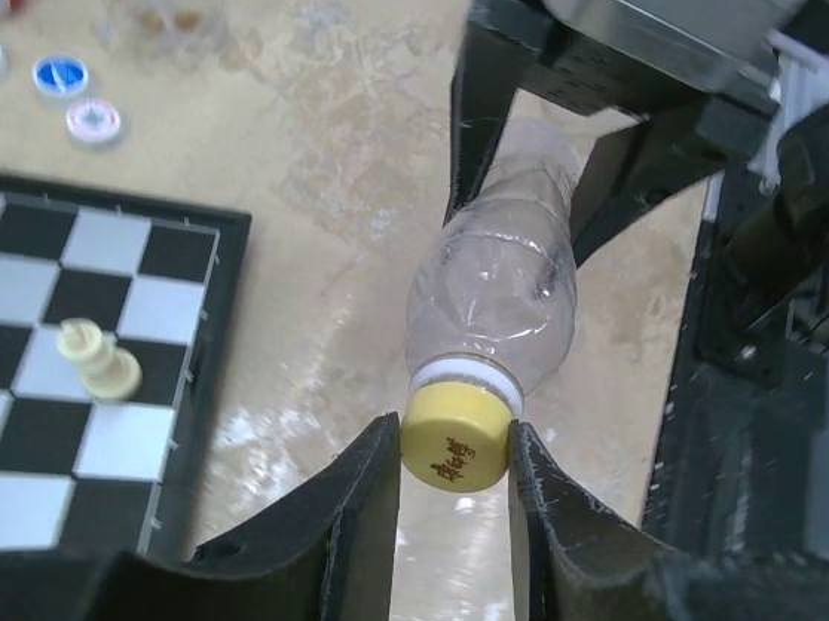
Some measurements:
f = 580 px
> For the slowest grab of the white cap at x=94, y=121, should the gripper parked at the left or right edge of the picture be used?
Right
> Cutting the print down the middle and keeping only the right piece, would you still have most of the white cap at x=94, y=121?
No
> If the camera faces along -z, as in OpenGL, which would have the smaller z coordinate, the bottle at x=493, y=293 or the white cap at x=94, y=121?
The white cap
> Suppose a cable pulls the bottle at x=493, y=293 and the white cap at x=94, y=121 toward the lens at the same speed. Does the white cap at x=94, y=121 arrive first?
No
